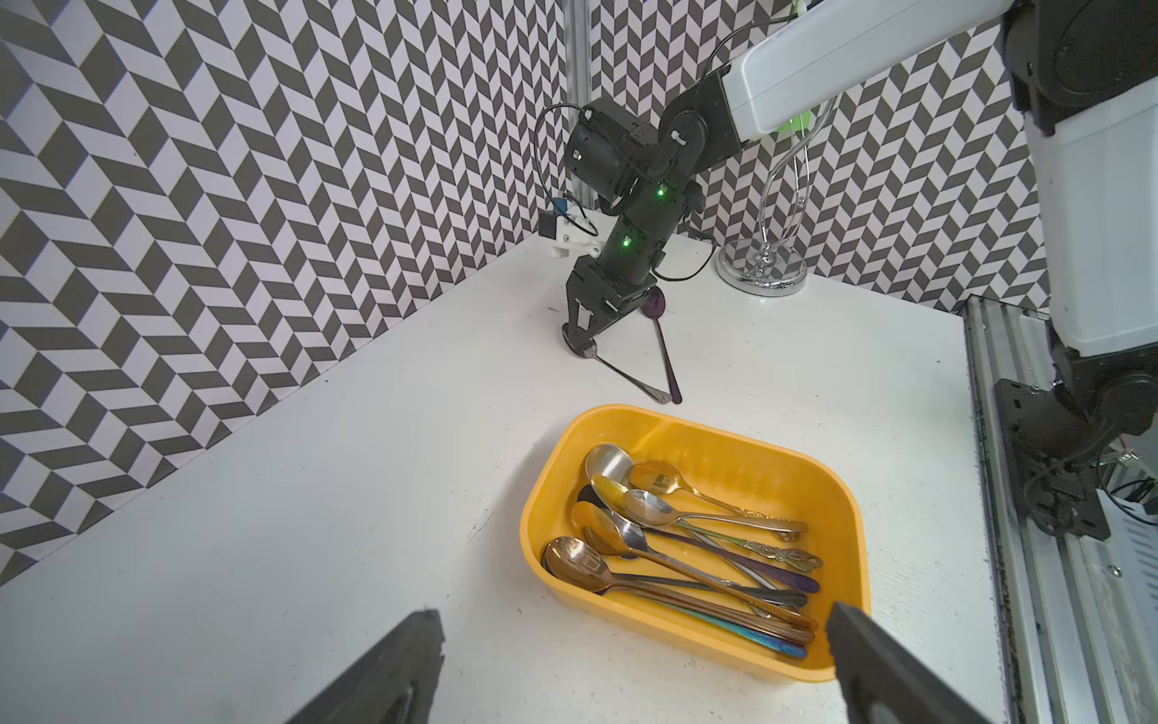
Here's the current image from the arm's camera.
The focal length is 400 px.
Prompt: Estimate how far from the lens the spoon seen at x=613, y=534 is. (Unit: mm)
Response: It's 333 millimetres away.

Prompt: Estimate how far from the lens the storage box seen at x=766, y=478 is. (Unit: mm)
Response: It's 356 millimetres away.

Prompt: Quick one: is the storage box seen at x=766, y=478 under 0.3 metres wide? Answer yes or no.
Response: yes

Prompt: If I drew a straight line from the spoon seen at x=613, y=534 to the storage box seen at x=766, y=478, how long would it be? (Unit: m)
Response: I get 0.142 metres.

